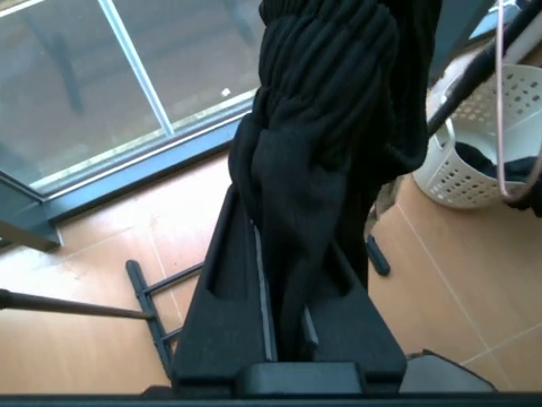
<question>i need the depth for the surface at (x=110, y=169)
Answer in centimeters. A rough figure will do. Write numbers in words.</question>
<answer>one hundred twenty-nine centimetres</answer>
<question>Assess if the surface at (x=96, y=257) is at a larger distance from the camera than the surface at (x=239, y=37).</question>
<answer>yes</answer>
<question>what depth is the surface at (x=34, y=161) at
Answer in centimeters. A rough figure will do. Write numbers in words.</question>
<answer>one hundred nine centimetres</answer>
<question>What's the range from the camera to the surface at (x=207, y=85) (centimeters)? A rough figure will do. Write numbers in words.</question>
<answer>one hundred fifteen centimetres</answer>
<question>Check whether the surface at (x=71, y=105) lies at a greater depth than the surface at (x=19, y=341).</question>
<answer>no</answer>
